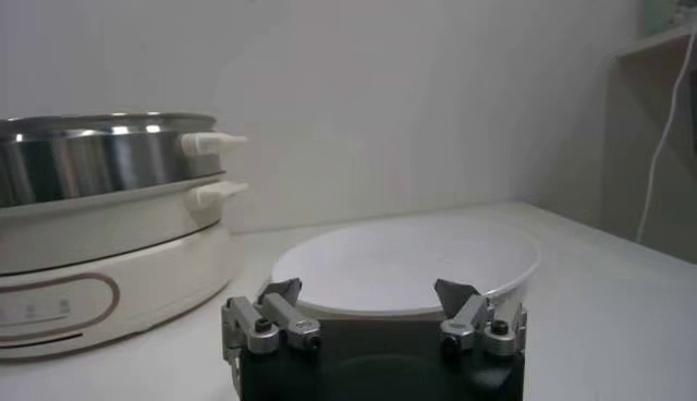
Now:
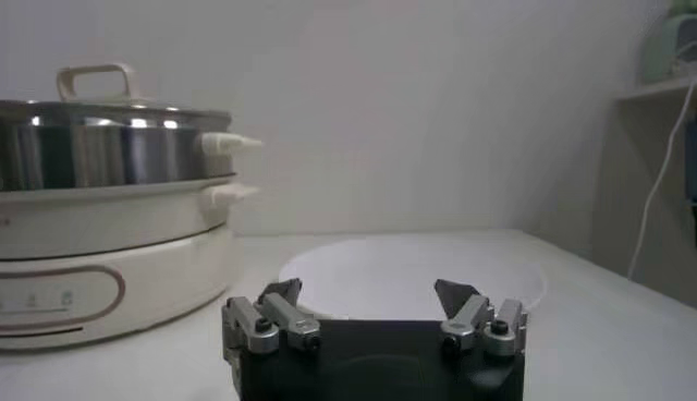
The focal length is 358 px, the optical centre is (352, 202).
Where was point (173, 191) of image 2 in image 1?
[159, 194]
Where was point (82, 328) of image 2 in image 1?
[81, 334]
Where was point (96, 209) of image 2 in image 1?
[83, 219]
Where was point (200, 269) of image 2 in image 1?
[196, 268]
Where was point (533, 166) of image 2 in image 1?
[533, 136]
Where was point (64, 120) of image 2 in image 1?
[46, 134]
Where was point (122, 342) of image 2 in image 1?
[125, 344]
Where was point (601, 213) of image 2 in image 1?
[610, 177]
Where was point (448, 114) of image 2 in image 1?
[440, 92]
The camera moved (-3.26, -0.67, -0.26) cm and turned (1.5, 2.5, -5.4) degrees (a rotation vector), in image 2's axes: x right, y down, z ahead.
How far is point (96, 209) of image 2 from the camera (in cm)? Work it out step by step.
In image 1: (83, 219)
Lens distortion: small
Corrected for the turn = (83, 219) rotated by (-1.5, -2.5, 5.4) degrees = (57, 202)
Disparity in x = 57 - 96 = -39 px
Pixels from centre = 57 - 352 = -295 px
Depth = (focal length · move right - pixels from centre · move ahead) / disparity = (358 · (-3.26) - (-295) · (-0.26)) / (-39) = (-1167.08 - 76.7) / (-39) = -1243.78 / (-39) = 31.9 cm
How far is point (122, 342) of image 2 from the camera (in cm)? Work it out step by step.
In image 1: (125, 344)
Lens distortion: small
Corrected for the turn = (125, 344) rotated by (-1.5, -2.5, 5.4) degrees = (86, 336)
Disparity in x = 86 - 122 = -36 px
Pixels from centre = 86 - 352 = -266 px
Depth = (focal length · move right - pixels from centre · move ahead) / disparity = (358 · (-3.26) - (-266) · (-0.26)) / (-36) = (-1167.08 - 69.16) / (-36) = -1236.24 / (-36) = 34.3 cm
